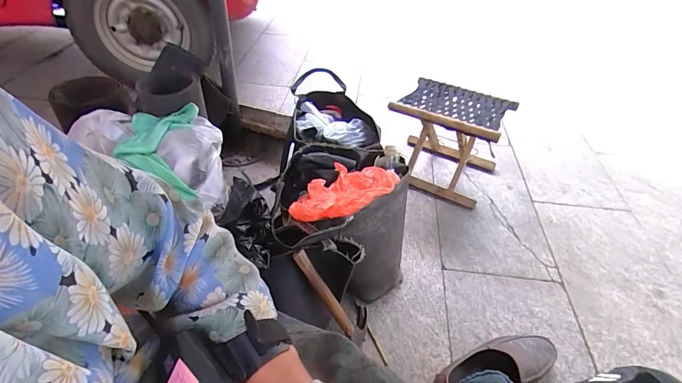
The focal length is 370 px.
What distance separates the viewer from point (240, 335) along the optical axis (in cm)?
29.3

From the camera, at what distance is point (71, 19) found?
155.4 cm

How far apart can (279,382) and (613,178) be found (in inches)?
53.92

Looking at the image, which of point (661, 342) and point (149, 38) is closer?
point (661, 342)

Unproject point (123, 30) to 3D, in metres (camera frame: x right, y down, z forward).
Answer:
(-0.959, -0.713, 1.632)

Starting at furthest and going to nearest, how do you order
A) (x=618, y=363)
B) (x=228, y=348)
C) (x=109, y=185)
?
(x=618, y=363) → (x=228, y=348) → (x=109, y=185)

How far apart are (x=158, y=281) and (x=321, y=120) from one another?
92.4 centimetres

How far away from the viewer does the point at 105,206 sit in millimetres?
256

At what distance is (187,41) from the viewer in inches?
69.84

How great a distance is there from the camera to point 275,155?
138.8 centimetres

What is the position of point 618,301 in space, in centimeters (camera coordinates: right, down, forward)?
(66.6, 26.4, 88.5)

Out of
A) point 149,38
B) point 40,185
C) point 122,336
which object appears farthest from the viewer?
point 149,38

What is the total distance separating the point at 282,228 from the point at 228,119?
0.800 metres

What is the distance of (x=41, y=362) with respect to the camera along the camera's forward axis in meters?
0.190

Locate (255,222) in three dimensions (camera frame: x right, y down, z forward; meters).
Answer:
(-0.162, 0.059, 0.702)

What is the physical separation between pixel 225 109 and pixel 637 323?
1.286 m

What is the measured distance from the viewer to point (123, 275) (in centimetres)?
27.9

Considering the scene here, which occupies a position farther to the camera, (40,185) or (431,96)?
(431,96)

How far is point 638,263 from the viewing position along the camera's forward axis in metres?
0.966

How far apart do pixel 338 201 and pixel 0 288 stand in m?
0.559

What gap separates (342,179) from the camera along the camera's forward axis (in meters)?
0.849

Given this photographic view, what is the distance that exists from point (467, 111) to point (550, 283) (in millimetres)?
550
